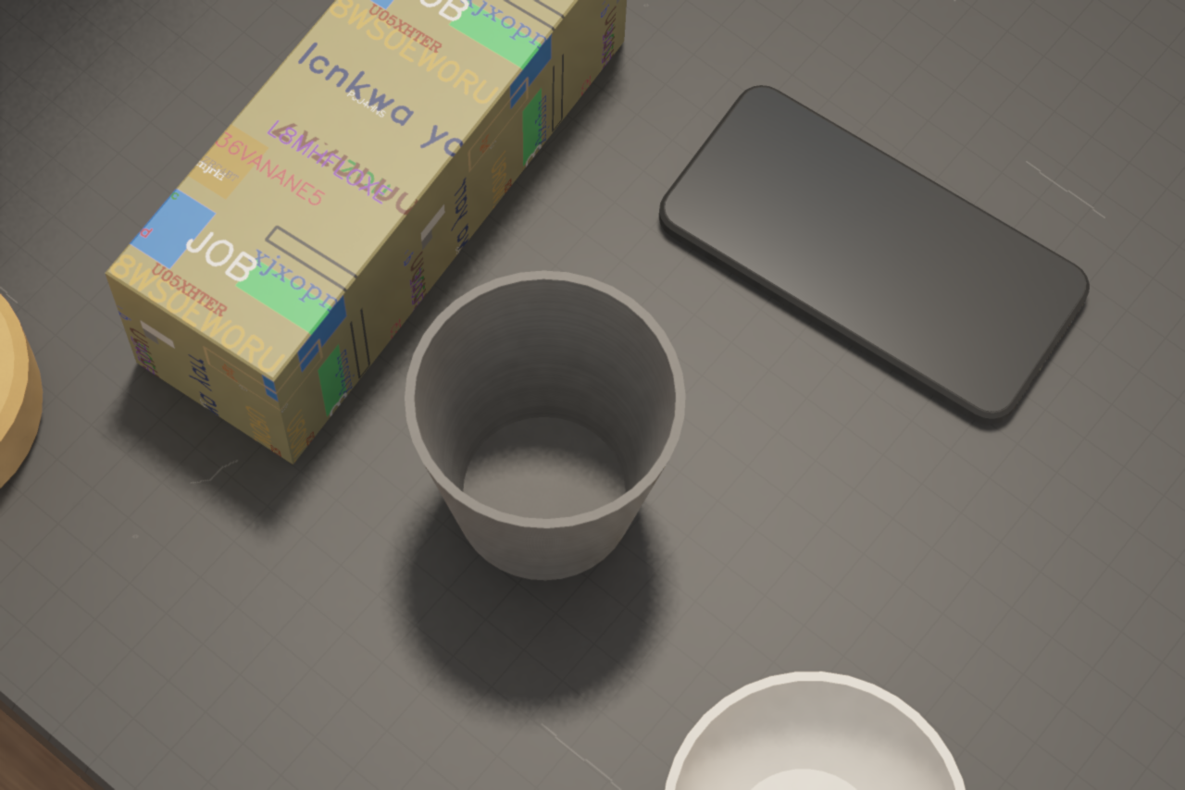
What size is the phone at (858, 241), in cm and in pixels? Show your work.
Real span ≈ 14.6 cm
Edge pixels: (701, 146), (1048, 356)
Span in the image = √((1048 - 701)² + (356 - 146)²) = 406 px
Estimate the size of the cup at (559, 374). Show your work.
Real span ≈ 9.4 cm
Edge pixels: (464, 533), (612, 287)
Span in the image = √((612 - 464)² + (533 - 287)²) = 287 px
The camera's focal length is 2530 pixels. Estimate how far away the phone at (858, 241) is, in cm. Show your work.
Distance from the camera = focal length × real span / span in the image = 2530 × 14.6 / 406 = 91.0 cm
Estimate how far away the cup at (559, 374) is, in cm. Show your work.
Distance from the camera = focal length × real span / span in the image = 2530 × 9.4 / 287 = 82.9 cm
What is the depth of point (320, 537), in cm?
86.1
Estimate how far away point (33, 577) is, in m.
0.85
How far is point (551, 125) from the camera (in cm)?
91.9
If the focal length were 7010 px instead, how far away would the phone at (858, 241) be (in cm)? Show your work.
Distance from the camera = focal length × real span / span in the image = 7010 × 14.6 / 406 = 252.1 cm
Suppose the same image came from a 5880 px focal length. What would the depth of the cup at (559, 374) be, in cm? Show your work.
Distance from the camera = focal length × real span / span in the image = 5880 × 9.4 / 287 = 192.6 cm
